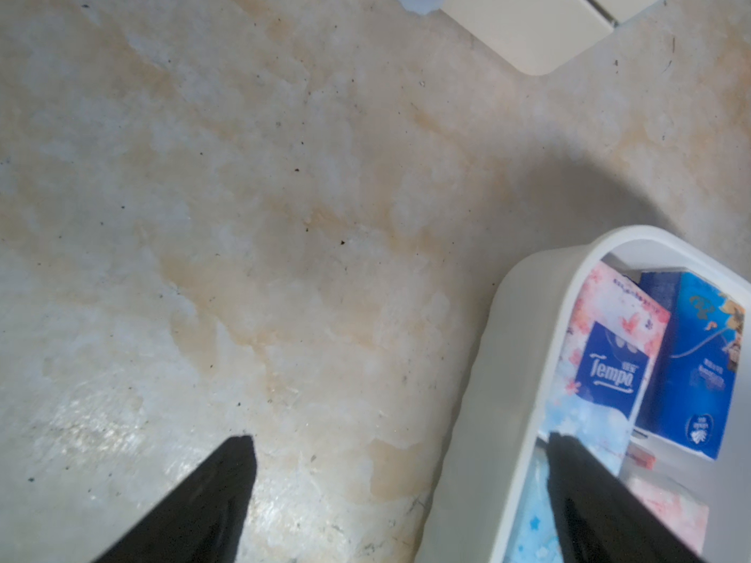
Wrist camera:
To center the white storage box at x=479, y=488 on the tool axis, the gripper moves 3 centimetres to the right and 6 centimetres down.
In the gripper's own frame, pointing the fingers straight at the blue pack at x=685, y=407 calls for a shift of 13 centimetres to the right and 5 centimetres down.
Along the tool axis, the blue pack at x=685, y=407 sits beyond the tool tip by 5 centimetres.
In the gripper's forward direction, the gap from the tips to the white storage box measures 3 centimetres.
